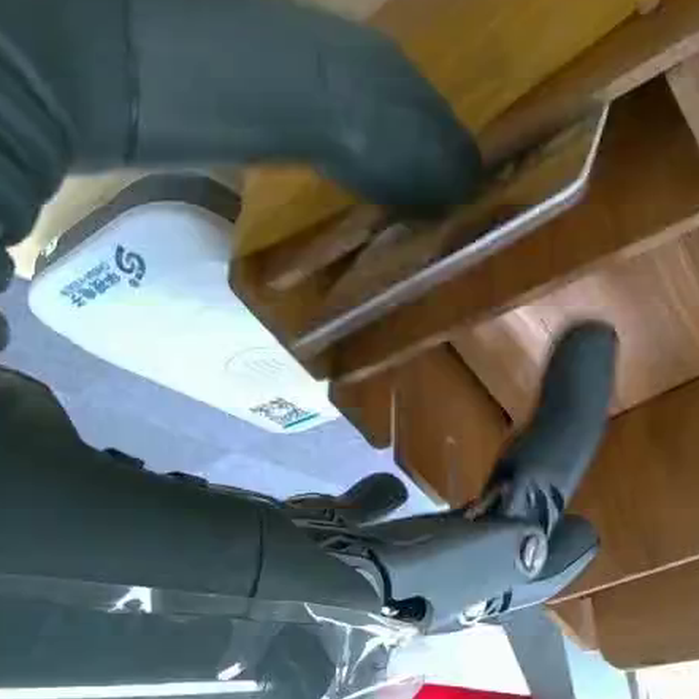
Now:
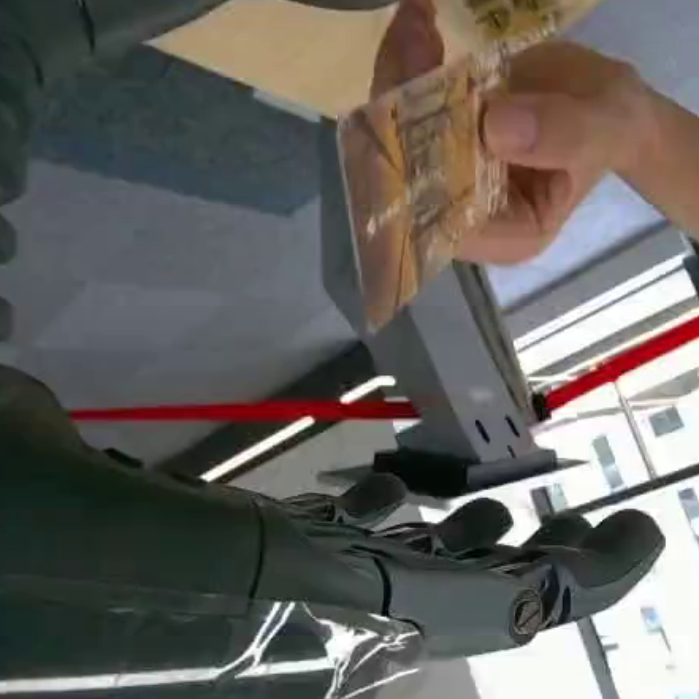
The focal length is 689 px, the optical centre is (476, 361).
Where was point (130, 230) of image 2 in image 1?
hidden
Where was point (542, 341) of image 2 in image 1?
hidden
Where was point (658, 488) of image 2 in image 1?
out of view
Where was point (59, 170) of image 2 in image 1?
hidden
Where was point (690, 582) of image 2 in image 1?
out of view
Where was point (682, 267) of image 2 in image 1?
out of view
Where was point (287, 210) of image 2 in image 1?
hidden
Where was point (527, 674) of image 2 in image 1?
out of view
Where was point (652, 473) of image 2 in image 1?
out of view
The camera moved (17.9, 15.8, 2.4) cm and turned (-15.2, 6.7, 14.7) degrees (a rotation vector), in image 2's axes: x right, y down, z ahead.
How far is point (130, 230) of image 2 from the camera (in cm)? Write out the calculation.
Match in image 1: hidden, so can't triangulate
Depth: about 178.2 cm
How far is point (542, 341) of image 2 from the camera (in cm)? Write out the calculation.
Match in image 1: hidden, so can't triangulate
Depth: about 371.0 cm
